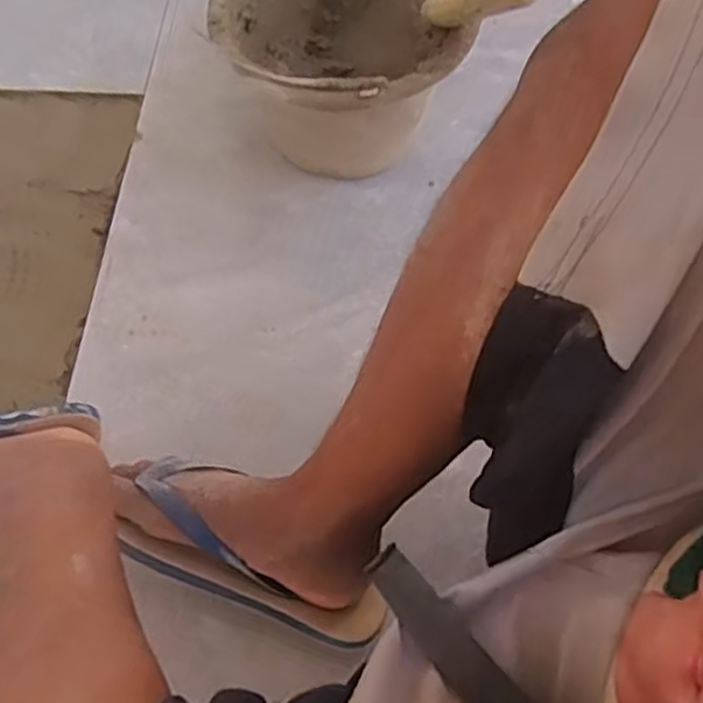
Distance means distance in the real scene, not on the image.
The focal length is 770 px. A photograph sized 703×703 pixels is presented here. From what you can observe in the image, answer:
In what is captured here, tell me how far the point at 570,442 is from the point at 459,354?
0.069 m

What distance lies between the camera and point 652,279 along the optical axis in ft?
1.009

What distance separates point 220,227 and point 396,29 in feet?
0.881

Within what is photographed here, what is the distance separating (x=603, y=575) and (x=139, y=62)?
32.10 inches

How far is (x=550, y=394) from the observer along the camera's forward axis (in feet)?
1.159

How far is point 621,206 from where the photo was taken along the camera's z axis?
12.10 inches

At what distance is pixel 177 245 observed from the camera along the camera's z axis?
2.604 ft

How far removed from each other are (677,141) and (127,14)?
88.7cm

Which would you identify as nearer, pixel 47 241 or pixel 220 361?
pixel 220 361

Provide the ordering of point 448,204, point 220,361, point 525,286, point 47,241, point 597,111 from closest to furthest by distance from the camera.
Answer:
point 597,111 < point 525,286 < point 448,204 < point 220,361 < point 47,241

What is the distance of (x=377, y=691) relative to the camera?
353 mm

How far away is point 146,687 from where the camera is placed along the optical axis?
12.54 inches

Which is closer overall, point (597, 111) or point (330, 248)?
point (597, 111)

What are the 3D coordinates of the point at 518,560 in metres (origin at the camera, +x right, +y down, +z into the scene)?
(0.086, 0.109, 0.401)

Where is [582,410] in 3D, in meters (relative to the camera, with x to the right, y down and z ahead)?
(0.105, 0.028, 0.354)

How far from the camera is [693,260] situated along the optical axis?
29.7 centimetres

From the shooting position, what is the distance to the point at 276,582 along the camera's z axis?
56.0 centimetres

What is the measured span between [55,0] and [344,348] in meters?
0.660

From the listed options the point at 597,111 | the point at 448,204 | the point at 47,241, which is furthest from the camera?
the point at 47,241

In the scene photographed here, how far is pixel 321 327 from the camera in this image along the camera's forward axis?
0.753m

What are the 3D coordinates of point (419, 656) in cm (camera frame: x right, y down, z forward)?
(3.3, 15.0, 37.4)

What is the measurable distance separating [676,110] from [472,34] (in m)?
0.463

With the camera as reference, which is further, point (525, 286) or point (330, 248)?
point (330, 248)
